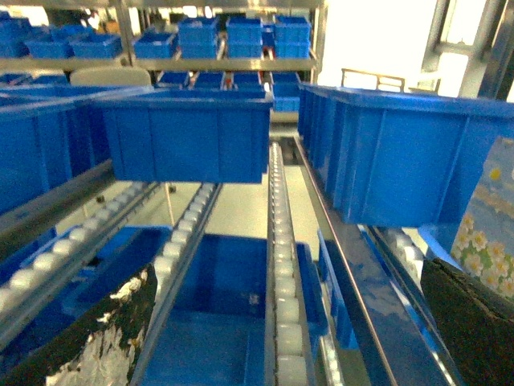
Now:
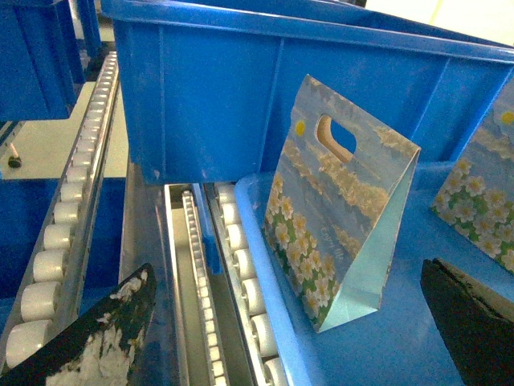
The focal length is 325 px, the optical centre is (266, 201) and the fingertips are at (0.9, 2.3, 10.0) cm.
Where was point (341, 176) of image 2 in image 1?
out of view
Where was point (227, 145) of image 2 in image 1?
[411, 198]
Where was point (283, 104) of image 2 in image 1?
[461, 167]
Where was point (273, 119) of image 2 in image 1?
[454, 178]
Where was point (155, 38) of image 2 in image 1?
[378, 118]
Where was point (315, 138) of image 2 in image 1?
[512, 179]
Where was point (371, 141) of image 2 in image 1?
out of view
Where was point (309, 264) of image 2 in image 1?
[511, 283]
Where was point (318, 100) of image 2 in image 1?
[512, 153]
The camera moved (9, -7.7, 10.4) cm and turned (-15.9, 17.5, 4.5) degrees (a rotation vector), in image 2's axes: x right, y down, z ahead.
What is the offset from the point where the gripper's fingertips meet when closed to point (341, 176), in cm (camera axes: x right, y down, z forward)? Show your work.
In image 1: out of view, so can't triangulate
Depth ≈ 20.8 cm
Right of the camera = (x − centre x) × depth ÷ focal length = (341 − 266) × 20.8 ÷ 325 = 4.8 cm
Down from the camera = (y − centre y) × depth ÷ focal length = (176 − 201) × 20.8 ÷ 325 = -1.6 cm
Offset = (right, down, depth) − fingertips = (4.8, -1.6, 20.8) − (0.9, 2.3, 10.0) = (3.9, -3.9, 10.8) cm
Between the fingers? no
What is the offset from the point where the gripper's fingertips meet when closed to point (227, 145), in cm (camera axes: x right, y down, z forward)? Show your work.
In image 1: (411, 198)
Lens distortion: small
Without the rotation = (411, 198) rotated by (15.9, -17.5, -4.5) degrees = (302, 101)
Parallax in x = 302 − 227 = 75 px
Pixels from centre = 302 − 266 = 36 px
Depth = (focal length × move right − pixels from centre × move ahead) ÷ parallax = (325 × 9 − 36 × 10.4) ÷ 75 = (2925 − 374.4) ÷ 75 = 2550.6 ÷ 75 = 34.0 cm
Right of the camera = (x − centre x) × depth ÷ focal length = (227 − 266) × 34.0 ÷ 325 = -4.1 cm
Down from the camera = (y − centre y) × depth ÷ focal length = (145 − 201) × 34.0 ÷ 325 = -5.9 cm
Offset = (right, down, depth) − fingertips = (-4.1, -5.9, 34.0) − (0.9, 2.3, 10.0) = (-5.0, -8.2, 24.0) cm
Between the fingers? no
